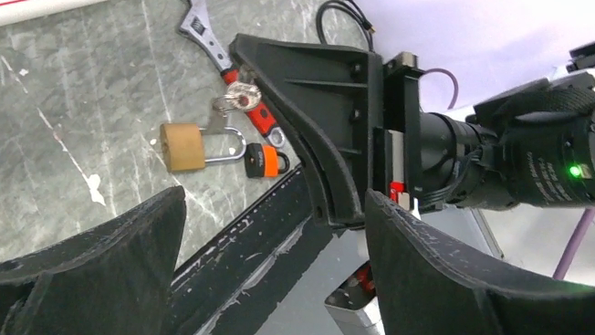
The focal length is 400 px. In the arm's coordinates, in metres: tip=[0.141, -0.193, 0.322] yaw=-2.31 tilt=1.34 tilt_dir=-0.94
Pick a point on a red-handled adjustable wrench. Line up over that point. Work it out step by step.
Red-handled adjustable wrench: pixel (195, 25)
Going straight down, the gripper lands at: (71, 258)
Error right in the image ≈ 0.086 m
Error up in the image ≈ 0.304 m
Image right, in the arm's axes = (cos(yaw), sin(yaw)) = (cos(-2.31), sin(-2.31)) = (-0.674, -0.739)
Image up, in the arm's axes = (-sin(yaw), cos(yaw)) = (0.739, -0.674)
Move = error right * image right + error up * image up = 0.086 * (-0.674, -0.739) + 0.304 * (0.739, -0.674) = (0.167, -0.268) m
New position = tip + move = (0.141, -0.193) + (0.167, -0.268) = (0.308, -0.461) m
Distance to move = sqrt(0.167^2 + (-0.268)^2) = 0.316 m
Already lined up (within 0.02 m)? 0.316 >= 0.02, so no
